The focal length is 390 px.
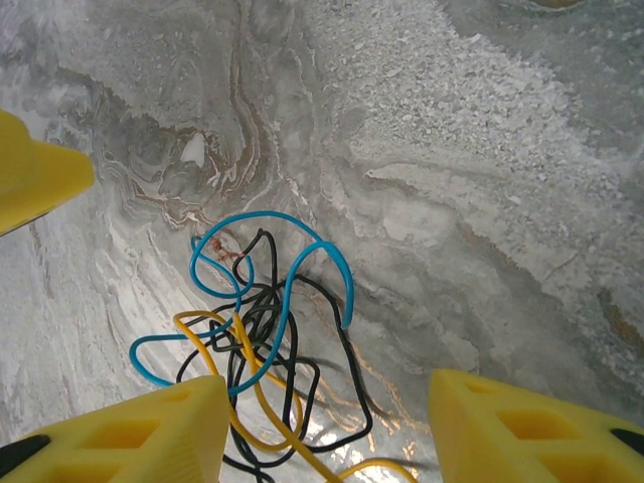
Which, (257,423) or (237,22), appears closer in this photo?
(257,423)

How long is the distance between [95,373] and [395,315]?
19.0 centimetres

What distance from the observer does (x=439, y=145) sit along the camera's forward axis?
5.14 inches

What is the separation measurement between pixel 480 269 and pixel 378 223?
1.49 inches

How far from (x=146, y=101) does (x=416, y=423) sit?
9.46 inches

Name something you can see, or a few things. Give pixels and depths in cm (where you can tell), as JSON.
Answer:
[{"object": "yellow wedge", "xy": [35, 171], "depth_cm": 16.9}, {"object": "cables", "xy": [263, 333]}, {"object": "desk", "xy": [453, 151], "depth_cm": 12.7}]

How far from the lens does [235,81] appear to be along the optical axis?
0.656 ft

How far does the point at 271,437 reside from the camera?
14.7 cm

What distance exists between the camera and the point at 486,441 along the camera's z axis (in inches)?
2.46

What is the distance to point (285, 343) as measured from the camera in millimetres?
151

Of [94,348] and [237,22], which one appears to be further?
[94,348]

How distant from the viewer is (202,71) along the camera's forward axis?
0.718ft

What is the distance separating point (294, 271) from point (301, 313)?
0.054ft

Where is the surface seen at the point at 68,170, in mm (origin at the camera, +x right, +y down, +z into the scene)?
(-113, -32, 174)

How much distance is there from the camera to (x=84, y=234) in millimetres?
264

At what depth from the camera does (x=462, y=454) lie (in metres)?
0.073

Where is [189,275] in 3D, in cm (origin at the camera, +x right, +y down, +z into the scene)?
(-6.5, 1.6, 19.2)

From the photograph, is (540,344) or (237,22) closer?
(540,344)
